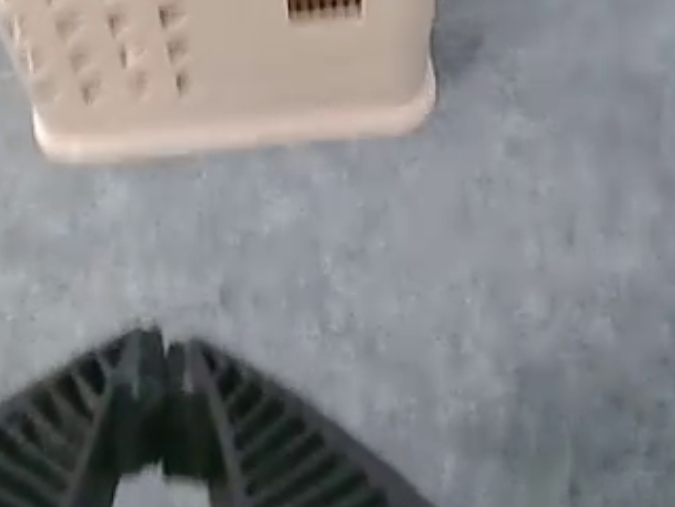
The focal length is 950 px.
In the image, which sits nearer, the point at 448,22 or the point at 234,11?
the point at 234,11

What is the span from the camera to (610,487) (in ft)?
0.872

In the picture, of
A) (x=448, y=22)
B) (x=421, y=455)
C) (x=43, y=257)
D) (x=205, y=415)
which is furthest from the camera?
(x=448, y=22)

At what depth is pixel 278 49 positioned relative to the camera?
0.295m

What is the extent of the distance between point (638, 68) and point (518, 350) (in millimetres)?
116

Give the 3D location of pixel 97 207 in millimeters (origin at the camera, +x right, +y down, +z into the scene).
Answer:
(-81, -15, 315)

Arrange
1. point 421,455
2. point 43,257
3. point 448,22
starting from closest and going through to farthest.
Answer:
point 421,455 < point 43,257 < point 448,22

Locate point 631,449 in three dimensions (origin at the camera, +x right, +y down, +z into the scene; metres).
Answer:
(0.079, 0.052, 0.271)

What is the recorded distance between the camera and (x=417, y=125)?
32.7 centimetres

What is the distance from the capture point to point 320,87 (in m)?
0.314

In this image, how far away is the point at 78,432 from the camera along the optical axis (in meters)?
0.108

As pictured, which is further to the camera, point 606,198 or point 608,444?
point 606,198

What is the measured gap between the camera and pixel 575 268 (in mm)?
298

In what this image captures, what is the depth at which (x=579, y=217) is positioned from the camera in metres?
0.307

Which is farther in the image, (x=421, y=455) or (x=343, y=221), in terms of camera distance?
(x=343, y=221)

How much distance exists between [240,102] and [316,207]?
0.145 feet

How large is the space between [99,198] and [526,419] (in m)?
0.154

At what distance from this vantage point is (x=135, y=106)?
1.026 feet

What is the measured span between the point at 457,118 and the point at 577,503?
0.430ft

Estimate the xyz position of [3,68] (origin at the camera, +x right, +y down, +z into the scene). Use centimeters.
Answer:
(-12.7, -7.0, 34.9)

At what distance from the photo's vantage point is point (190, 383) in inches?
4.67

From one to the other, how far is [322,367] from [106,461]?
0.577 ft

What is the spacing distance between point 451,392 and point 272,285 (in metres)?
0.063
